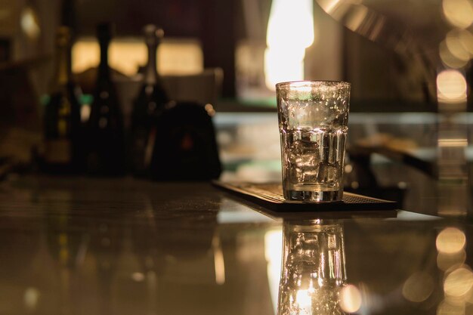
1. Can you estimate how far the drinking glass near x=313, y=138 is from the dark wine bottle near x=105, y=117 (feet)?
2.5
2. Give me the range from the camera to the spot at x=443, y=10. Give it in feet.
5.6
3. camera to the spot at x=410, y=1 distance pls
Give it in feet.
5.4
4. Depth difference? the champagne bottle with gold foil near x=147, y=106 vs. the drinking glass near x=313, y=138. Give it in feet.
2.2
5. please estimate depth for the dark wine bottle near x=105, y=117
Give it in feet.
6.2
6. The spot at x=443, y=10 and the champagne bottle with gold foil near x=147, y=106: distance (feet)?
2.0
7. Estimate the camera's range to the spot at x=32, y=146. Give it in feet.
6.6
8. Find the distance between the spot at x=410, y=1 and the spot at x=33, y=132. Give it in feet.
2.8
